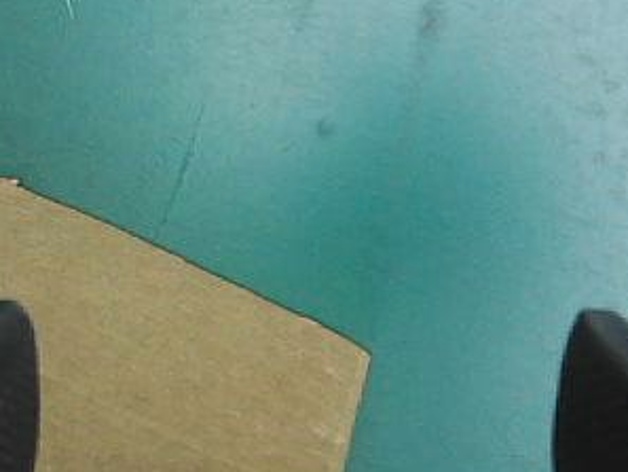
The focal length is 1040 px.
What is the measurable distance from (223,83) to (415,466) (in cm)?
10.9

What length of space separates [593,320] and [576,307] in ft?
0.49

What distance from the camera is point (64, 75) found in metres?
0.27

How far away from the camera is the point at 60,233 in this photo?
255mm

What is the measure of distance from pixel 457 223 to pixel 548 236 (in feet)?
0.07

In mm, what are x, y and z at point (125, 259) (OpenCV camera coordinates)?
(-46, 6, 255)

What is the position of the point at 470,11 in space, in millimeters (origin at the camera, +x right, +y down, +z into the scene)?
(39, -55, 254)

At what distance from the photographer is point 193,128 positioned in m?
0.27

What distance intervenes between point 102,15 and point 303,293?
8.8cm

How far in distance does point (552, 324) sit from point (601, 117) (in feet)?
0.17

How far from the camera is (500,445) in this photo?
272 mm

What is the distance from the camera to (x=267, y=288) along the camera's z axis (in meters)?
0.27

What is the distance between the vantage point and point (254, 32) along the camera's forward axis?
261 millimetres

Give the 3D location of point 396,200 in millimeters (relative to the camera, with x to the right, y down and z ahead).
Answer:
(21, -9, 264)

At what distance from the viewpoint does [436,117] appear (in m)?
0.26

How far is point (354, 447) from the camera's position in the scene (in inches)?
10.88

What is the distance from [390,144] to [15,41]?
102 mm

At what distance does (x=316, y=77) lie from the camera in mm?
261
